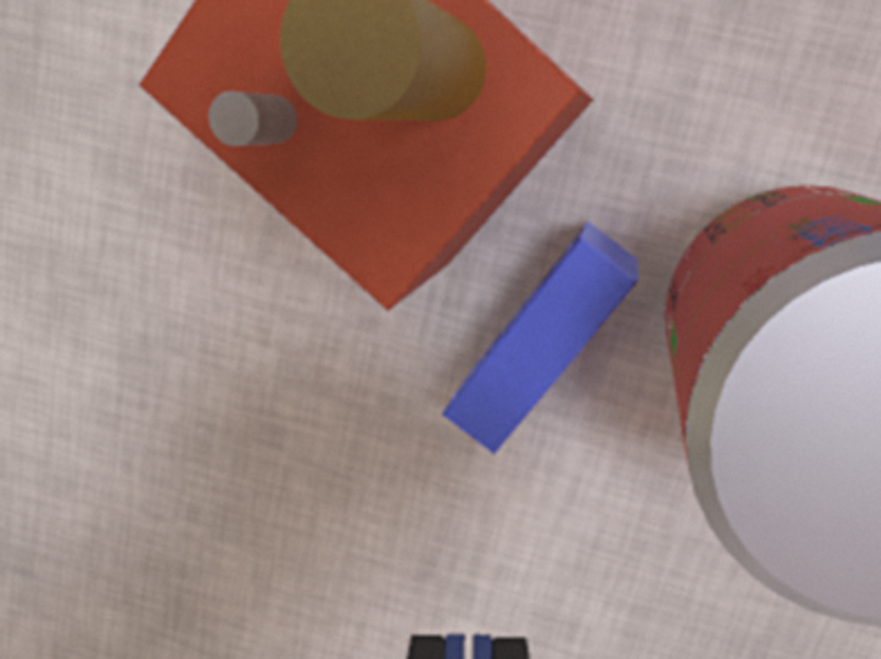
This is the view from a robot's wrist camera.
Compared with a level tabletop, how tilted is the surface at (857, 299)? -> 0°
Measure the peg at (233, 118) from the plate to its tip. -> 2.1 centimetres
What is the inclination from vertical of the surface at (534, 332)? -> 90°
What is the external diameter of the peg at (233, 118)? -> 1.1 centimetres
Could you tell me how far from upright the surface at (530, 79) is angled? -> 90°
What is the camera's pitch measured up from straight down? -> 19°
